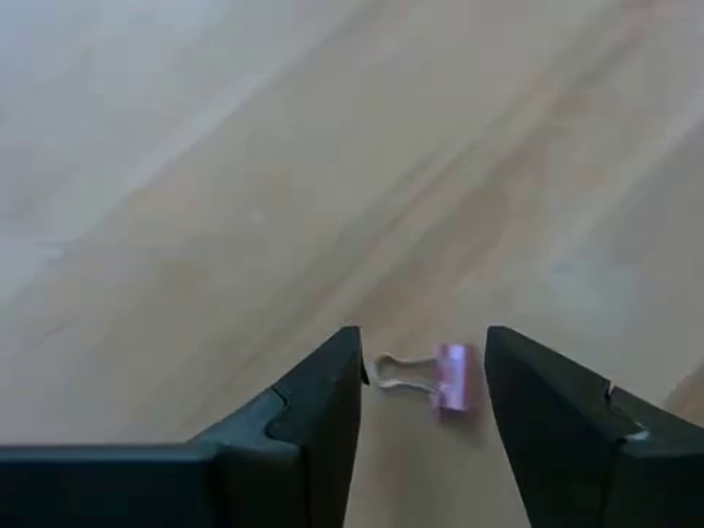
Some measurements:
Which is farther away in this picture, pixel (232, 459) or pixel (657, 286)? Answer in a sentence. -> Pixel (657, 286), it's more distant.
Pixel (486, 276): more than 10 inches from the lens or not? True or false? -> False
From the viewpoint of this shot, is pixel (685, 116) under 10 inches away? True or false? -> True
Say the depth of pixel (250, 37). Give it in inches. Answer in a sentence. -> It's about 5.5 inches away.
